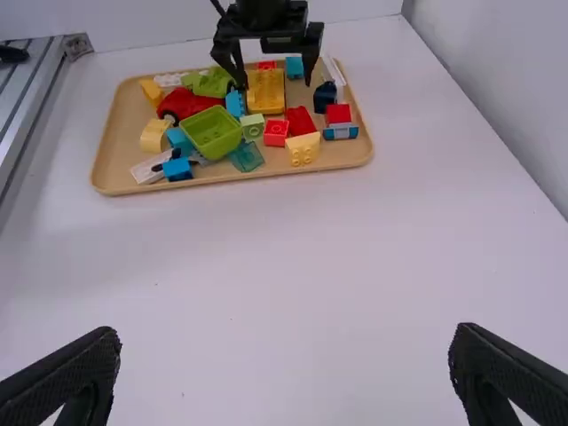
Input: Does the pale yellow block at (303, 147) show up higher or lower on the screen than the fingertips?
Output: higher
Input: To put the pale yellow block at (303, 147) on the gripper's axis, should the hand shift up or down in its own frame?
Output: down
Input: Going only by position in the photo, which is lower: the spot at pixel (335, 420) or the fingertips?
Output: the spot at pixel (335, 420)
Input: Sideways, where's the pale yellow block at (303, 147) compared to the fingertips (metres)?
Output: 0.02 m right
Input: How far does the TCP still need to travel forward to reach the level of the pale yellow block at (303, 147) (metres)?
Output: 0.37 m
